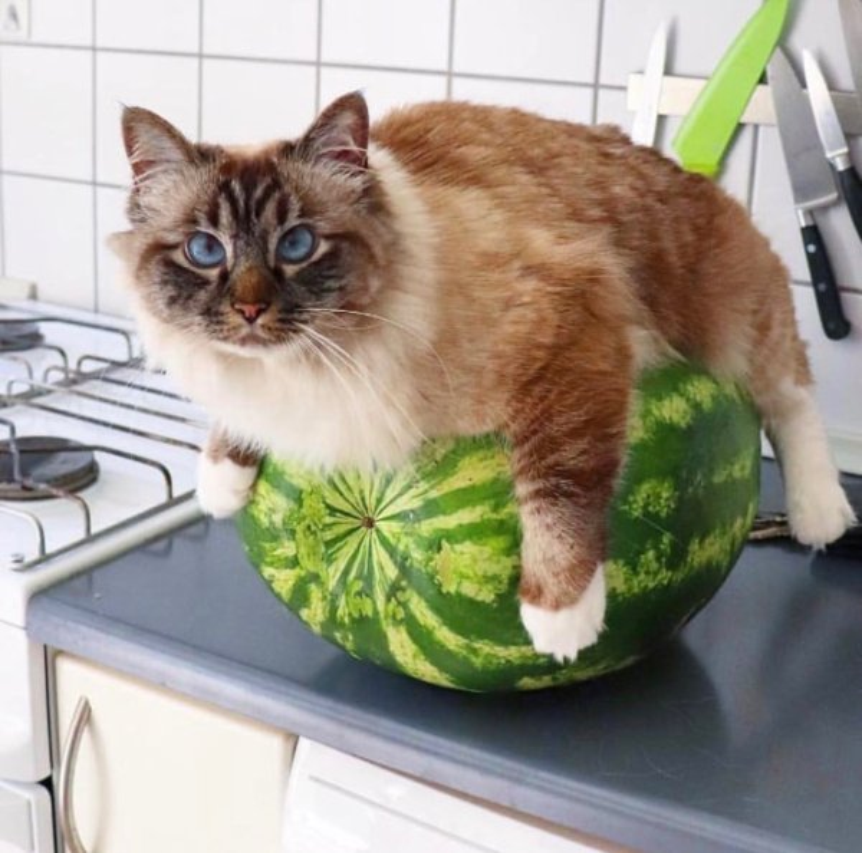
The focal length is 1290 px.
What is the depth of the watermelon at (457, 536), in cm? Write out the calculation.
Opposite edges: (244, 550), (759, 429)
Actual size ≈ 37.8 cm
Size in pixels = sqrt((759 - 244)^2 + (550 - 429)^2) = 529 px
Depth = focal length * actual size / size in pixels = 1290 * 37.8 / 529 = 92.2 cm
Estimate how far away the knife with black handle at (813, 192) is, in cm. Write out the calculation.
Opposite edges: (779, 47), (842, 339)
Actual size ≈ 32.0 cm
Size in pixels = sqrt((842 - 779)^2 + (339 - 47)^2) = 299 px
Depth = focal length * actual size / size in pixels = 1290 * 32.0 / 299 = 138.1 cm
